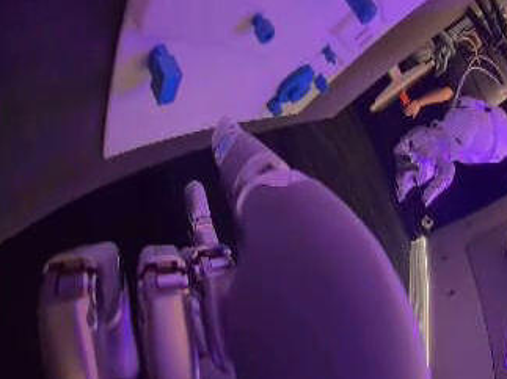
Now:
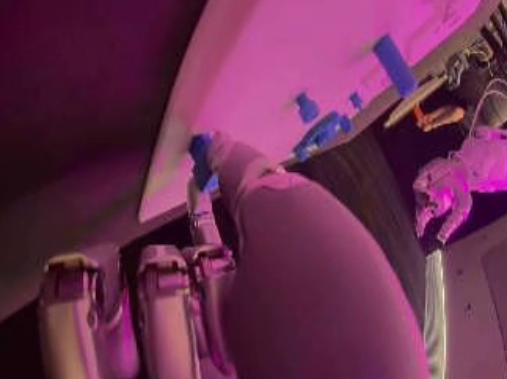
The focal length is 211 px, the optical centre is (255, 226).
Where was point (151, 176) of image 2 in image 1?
[110, 101]
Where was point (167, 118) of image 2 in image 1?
[121, 31]
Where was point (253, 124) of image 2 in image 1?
[208, 45]
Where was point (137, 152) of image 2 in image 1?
[96, 72]
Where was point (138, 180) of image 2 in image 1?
[99, 108]
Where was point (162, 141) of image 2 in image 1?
[118, 58]
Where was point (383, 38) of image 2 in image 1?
out of view
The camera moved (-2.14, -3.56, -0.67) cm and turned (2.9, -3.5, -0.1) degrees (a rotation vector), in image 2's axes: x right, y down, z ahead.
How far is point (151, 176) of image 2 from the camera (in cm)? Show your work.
Match in image 1: (110, 101)
Lens distortion: too large to triangulate
Estimated depth ≈ 13.0 cm
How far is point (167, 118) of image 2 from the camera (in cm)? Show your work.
Match in image 1: (121, 31)
Lens distortion: too large to triangulate
Estimated depth ≈ 9.6 cm
